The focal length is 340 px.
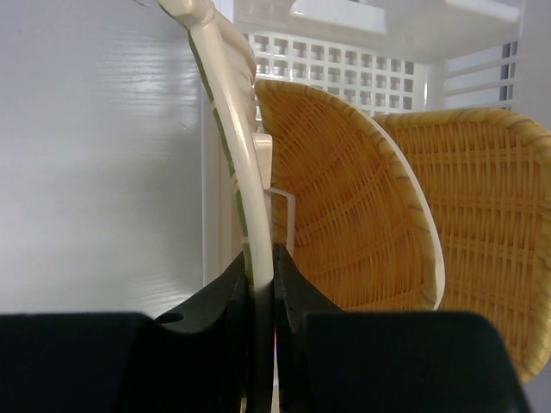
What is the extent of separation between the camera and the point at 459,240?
245 mm

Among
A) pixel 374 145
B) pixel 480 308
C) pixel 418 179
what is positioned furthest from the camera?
pixel 418 179

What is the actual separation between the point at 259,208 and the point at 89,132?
250 mm

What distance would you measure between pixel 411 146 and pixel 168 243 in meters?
0.233

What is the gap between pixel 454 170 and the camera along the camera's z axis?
0.243 meters

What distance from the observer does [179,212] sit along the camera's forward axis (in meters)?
0.325

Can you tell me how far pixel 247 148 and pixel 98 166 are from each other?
243mm

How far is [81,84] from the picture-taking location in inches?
11.11

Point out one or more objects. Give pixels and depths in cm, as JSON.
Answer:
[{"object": "rounded plate", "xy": [344, 206], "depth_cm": 25.7}]

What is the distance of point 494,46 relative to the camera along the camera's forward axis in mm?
333

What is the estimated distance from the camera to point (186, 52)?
311 millimetres

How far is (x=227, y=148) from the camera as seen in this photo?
101mm

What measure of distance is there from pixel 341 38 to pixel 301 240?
0.210 meters

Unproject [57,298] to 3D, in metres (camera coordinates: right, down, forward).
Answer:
(-0.191, 0.077, 0.293)

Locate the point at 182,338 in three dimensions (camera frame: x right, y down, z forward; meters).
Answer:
(-0.012, 0.016, 0.042)

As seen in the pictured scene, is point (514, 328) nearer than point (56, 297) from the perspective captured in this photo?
Yes

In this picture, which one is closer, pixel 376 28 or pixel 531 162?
pixel 531 162

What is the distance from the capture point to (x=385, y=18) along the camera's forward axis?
334 mm
